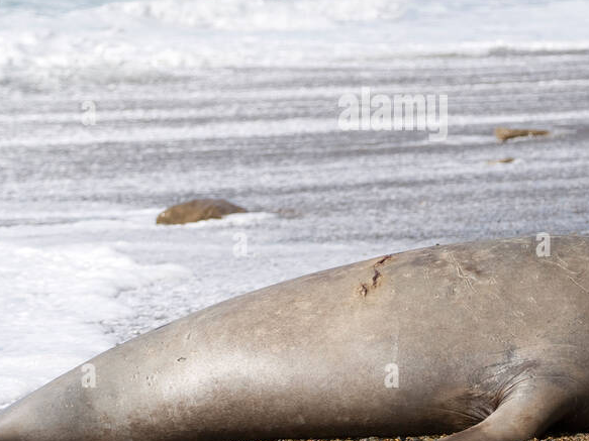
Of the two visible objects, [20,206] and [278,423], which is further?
[20,206]

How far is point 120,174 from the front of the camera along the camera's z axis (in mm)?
9975

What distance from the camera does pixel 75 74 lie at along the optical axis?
14319 millimetres

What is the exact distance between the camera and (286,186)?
9364mm

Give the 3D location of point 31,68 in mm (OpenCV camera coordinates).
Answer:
(-2830, -1652, 14612)

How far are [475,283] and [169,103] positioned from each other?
8158 mm

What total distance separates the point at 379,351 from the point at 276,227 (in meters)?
3.52

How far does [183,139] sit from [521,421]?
7.00 metres

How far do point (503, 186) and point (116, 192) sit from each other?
8.83 ft

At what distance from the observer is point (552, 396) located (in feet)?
14.9

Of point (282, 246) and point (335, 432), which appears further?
point (282, 246)

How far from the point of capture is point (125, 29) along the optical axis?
16753mm

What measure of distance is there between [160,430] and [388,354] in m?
0.89

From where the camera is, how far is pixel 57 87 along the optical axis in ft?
45.0

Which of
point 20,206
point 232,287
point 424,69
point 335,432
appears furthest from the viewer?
point 424,69

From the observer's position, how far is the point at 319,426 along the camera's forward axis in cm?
482

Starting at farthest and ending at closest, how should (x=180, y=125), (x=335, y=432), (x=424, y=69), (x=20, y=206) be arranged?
(x=424, y=69)
(x=180, y=125)
(x=20, y=206)
(x=335, y=432)

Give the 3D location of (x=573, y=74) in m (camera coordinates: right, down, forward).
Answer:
(2.79, -1.46, 13.16)

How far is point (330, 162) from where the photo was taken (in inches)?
391

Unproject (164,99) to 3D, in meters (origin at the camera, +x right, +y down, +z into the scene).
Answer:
(-1.25, -1.17, 12.92)

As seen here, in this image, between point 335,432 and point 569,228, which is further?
point 569,228

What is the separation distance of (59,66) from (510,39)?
5189 mm

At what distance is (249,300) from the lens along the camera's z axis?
5135 mm
